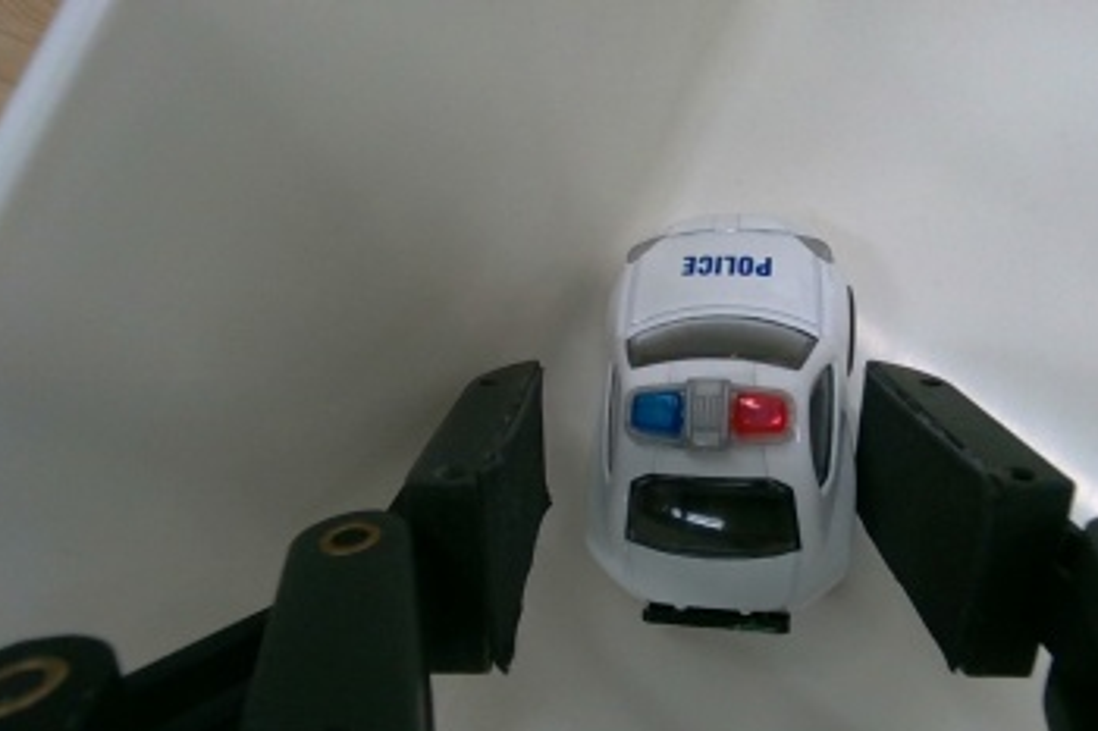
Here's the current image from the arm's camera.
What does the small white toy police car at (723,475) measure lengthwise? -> 53 millimeters
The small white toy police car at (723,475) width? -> 31 millimeters
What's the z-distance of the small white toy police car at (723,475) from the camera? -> 85 millimeters
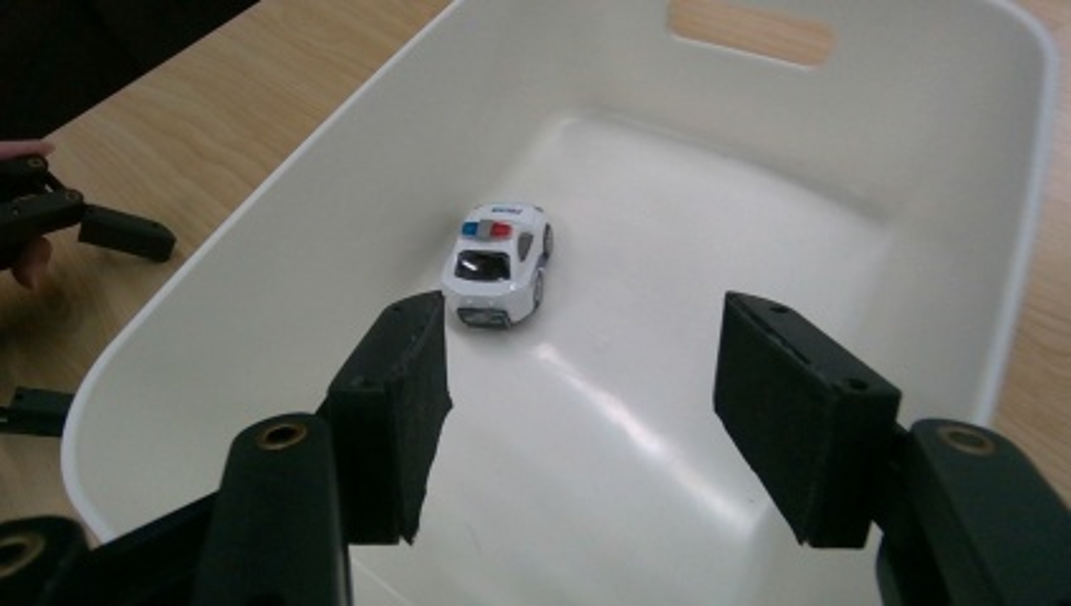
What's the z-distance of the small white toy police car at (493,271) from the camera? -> 227 millimeters
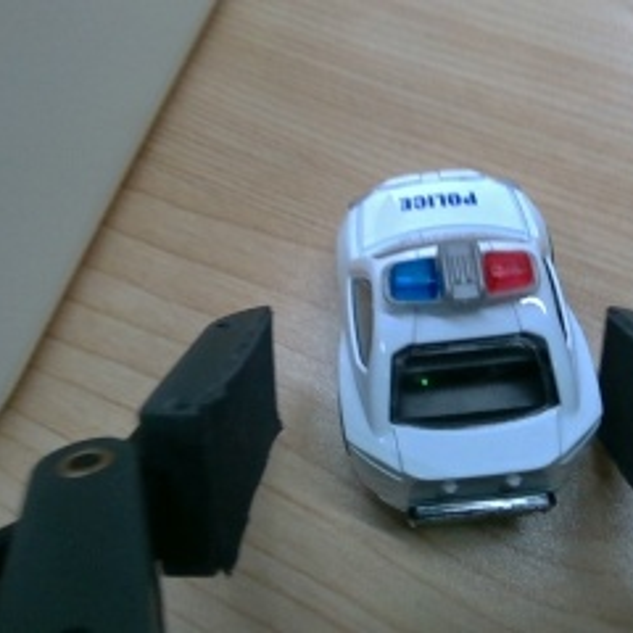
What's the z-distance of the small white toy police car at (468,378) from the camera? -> 90 millimeters
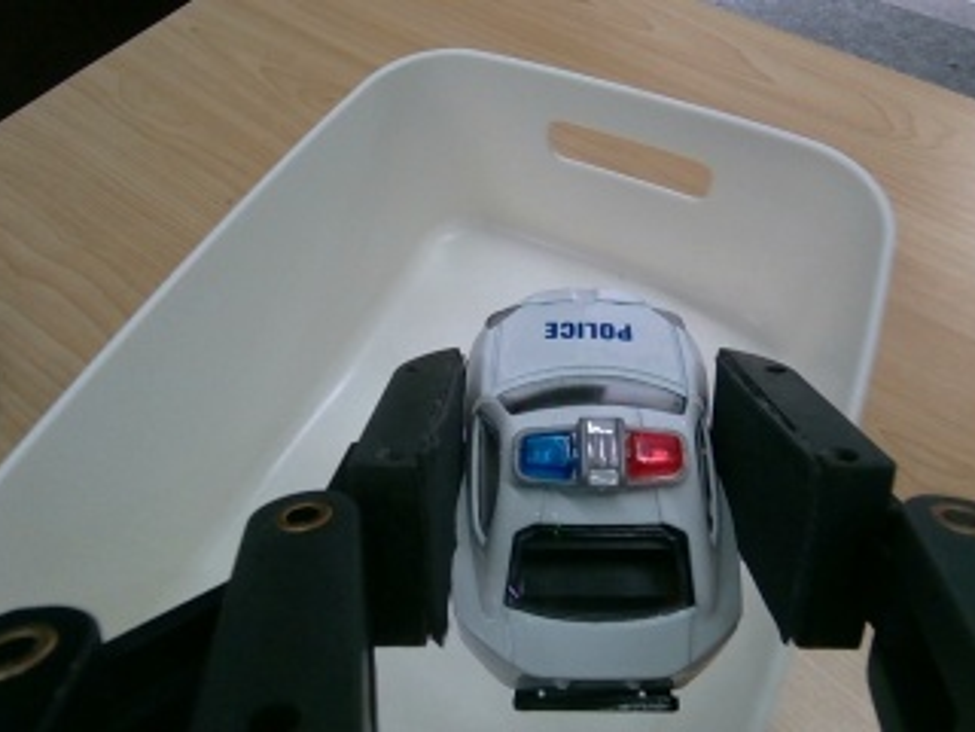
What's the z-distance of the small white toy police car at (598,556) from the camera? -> 86 millimeters
